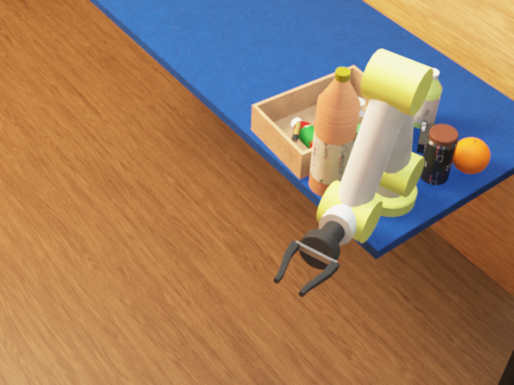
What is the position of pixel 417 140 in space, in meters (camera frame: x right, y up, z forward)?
(0.379, 0.123, 1.945)

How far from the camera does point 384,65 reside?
1469 millimetres

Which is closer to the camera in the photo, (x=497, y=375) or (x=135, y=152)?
(x=497, y=375)

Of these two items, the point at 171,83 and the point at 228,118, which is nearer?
the point at 228,118

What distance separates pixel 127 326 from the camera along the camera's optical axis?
233.9cm

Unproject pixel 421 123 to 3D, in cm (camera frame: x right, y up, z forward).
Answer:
(39.2, 16.4, 196.4)

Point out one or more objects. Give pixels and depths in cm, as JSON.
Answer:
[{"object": "jar", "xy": [439, 154], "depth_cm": 176.7}]

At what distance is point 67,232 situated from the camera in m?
2.58

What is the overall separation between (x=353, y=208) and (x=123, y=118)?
5.116 feet

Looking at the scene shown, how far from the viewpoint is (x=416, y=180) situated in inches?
68.97

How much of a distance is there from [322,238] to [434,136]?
0.41 metres

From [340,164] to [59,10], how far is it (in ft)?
6.94

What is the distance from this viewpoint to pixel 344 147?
5.582 feet

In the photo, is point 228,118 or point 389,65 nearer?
point 389,65

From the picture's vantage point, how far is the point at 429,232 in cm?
263.1

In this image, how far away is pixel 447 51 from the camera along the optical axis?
2.25 metres

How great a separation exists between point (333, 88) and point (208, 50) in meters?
0.64

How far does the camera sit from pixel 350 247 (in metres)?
2.58
